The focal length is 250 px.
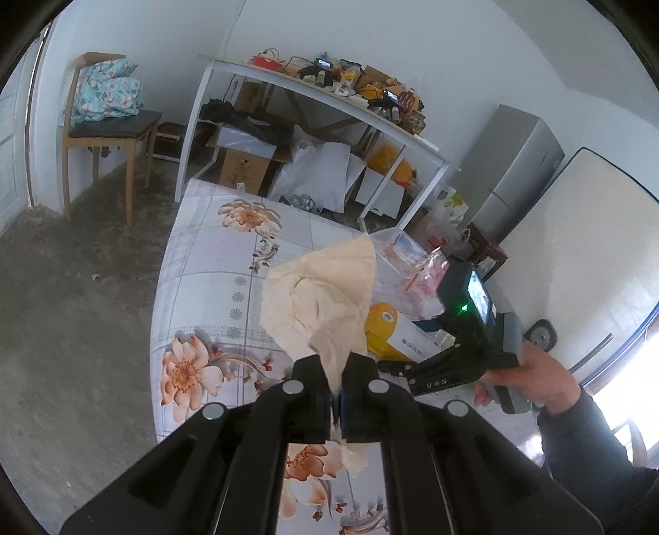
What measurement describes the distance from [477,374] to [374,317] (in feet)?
0.476

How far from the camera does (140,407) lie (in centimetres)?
45.8

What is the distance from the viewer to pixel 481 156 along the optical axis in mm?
1855

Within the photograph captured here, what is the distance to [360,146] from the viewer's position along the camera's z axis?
1.796m

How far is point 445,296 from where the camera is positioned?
22.0 cm

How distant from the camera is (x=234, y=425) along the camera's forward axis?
0.215ft

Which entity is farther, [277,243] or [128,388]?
[128,388]

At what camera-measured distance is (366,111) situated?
82.8 cm

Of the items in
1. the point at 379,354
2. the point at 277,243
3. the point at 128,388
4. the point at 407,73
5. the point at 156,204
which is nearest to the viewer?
the point at 379,354

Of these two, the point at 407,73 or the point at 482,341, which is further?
the point at 407,73

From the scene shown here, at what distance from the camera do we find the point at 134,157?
662mm

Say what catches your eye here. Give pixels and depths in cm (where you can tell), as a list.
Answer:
- carton [396, 332]: 30.9 cm
- flower-patterned table [198, 262]: 30.5 cm
- wooden chair [107, 127]
- crumpled beige paper napkin [324, 295]
- cluttered white rack [312, 94]: 79.1 cm
- fridge [510, 163]: 152.2 cm

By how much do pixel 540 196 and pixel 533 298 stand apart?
38.83 inches

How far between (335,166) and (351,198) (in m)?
0.490

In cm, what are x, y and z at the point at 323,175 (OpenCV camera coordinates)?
(-3.5, -62.8, 146.9)

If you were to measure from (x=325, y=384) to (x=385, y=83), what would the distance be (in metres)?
2.066

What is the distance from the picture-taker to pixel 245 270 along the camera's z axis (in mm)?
315

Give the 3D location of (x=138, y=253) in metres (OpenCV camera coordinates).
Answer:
(-0.722, -0.094, 0.765)
